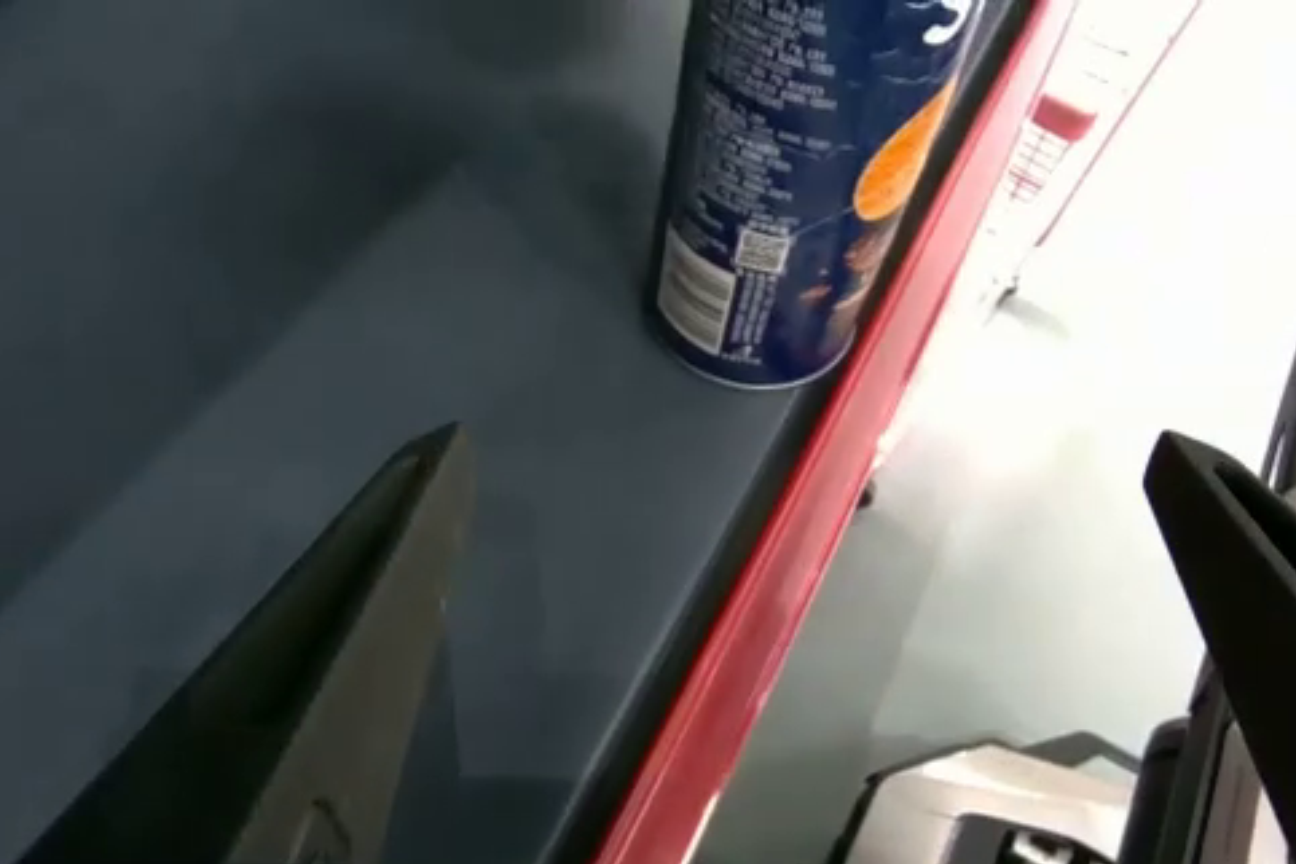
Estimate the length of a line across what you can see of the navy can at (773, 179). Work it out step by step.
Actual span ~ 6.0 cm
Opposite edges: (668, 162), (906, 201)
Span in the image = sqrt((906 - 668)**2 + (201 - 162)**2) = 241 px
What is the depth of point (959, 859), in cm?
92.8
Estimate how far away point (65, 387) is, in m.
0.230
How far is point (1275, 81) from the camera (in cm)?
184.6
